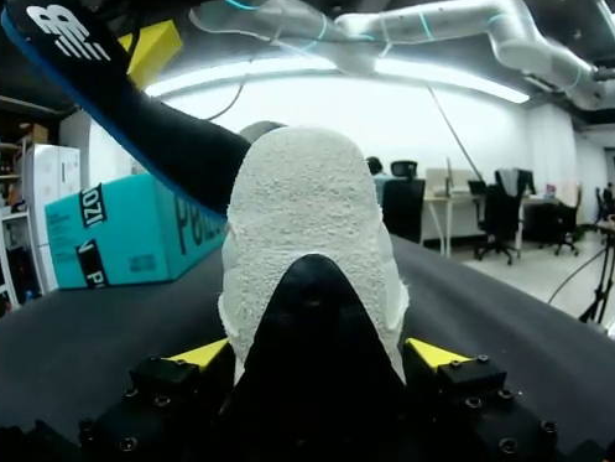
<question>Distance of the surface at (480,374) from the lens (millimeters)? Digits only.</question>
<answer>57</answer>
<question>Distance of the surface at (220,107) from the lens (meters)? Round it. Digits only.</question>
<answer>3.06</answer>
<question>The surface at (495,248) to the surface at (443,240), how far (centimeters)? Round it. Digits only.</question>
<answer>71</answer>
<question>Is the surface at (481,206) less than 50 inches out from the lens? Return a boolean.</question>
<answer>False</answer>
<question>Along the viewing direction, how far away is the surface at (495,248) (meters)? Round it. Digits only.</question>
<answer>2.63</answer>
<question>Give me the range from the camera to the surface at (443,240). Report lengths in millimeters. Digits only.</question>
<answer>2982</answer>
